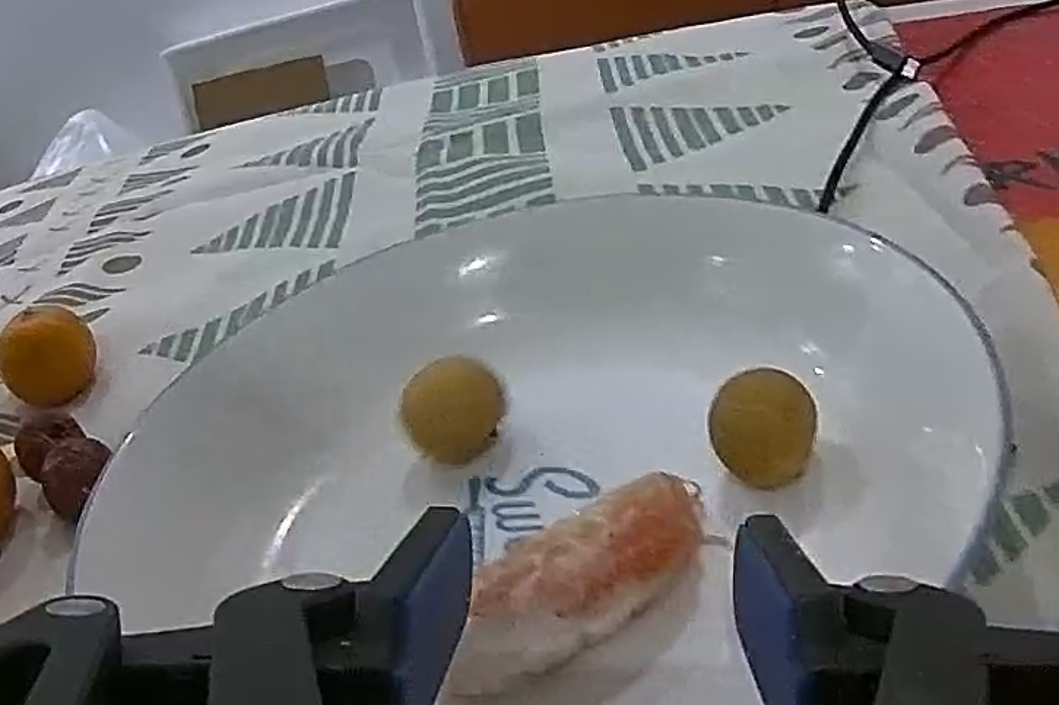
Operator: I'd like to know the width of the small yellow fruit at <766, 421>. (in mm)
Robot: It's about 24 mm across.
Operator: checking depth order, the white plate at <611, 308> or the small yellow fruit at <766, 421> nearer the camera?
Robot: That would be the small yellow fruit.
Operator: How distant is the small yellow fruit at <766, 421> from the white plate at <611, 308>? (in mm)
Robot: 79 mm or so.
